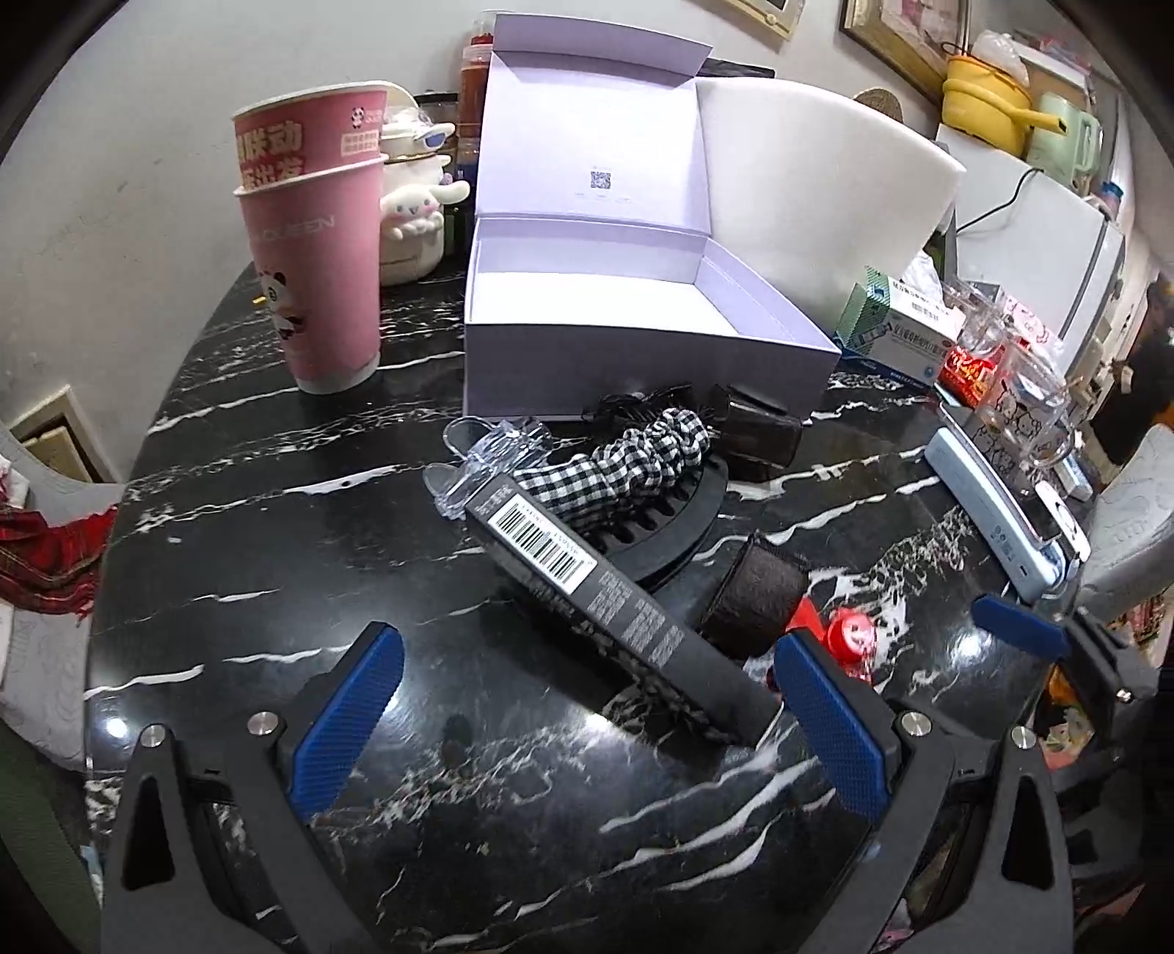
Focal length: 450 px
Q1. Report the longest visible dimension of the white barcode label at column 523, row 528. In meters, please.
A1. It measures roughly 0.032 m.

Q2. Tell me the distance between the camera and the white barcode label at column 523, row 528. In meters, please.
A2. The white barcode label at column 523, row 528 sits about 0.132 m away.

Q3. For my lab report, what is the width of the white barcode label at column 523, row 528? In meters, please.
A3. I'd say 0.013 m.

